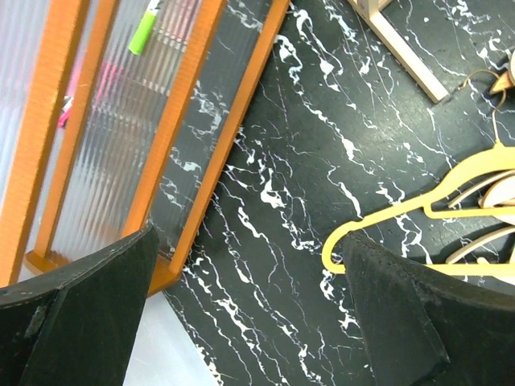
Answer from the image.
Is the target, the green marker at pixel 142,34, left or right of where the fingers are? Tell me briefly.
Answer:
Left, that's it.
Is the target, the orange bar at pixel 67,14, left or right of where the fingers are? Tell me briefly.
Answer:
Left, that's it.
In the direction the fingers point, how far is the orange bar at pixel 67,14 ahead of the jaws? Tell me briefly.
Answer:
About 11.4 cm along the axis.
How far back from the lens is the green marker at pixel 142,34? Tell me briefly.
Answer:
Close to 31.6 cm.
